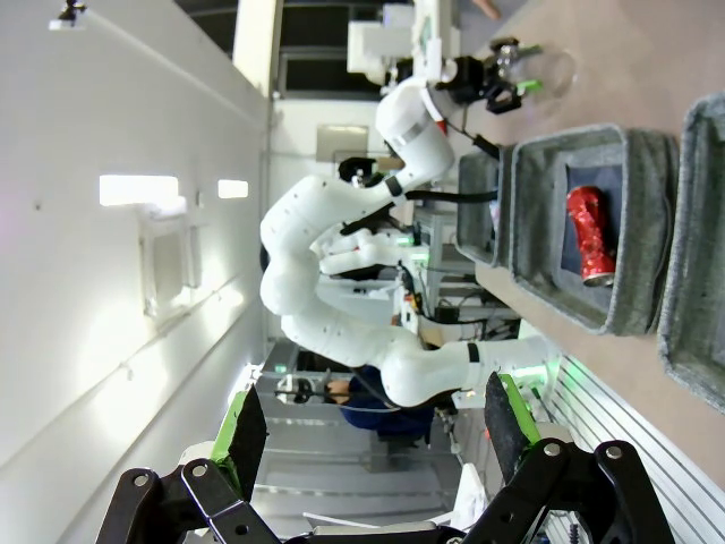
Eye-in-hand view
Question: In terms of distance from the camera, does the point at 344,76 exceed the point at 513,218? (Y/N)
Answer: Y.

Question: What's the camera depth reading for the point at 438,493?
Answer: 3.84 m.

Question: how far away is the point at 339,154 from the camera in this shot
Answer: 5.79 m.

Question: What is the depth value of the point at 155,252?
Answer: 2.61 m.

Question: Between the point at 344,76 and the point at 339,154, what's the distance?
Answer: 1.27 m.

